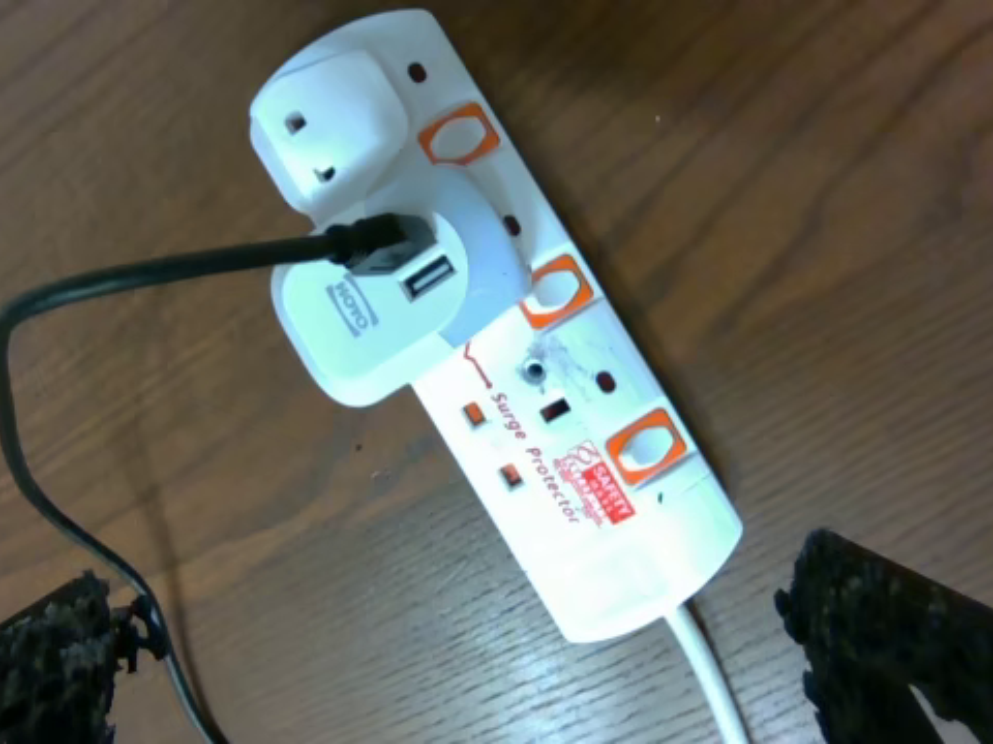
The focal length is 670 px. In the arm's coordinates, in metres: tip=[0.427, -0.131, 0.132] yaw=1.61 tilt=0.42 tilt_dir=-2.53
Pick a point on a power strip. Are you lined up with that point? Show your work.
Power strip: pixel (553, 414)
Spot straight below the gripper: (518, 451)
Offset right in the image ≈ 0.011 m
Offset up in the image ≈ 0.013 m
Image right, in the arm's axes = (cos(yaw), sin(yaw)) = (cos(1.61), sin(1.61)) = (-0.039, 0.999)
Image up, in the arm's axes = (-sin(yaw), cos(yaw)) = (-0.999, -0.039)
Move = offset right × image right + offset up × image up = 0.011 × (-0.039, 0.999) + 0.013 × (-0.999, -0.039) = (-0.013, 0.010) m
New position = tip + move = (0.427, -0.131) + (-0.013, 0.010) = (0.414, -0.121) m
Distance to move = √((-0.013)² + 0.010²) = 0.016 m
Lined up (within 0.02 m)? 0.016 < 0.02, so yes
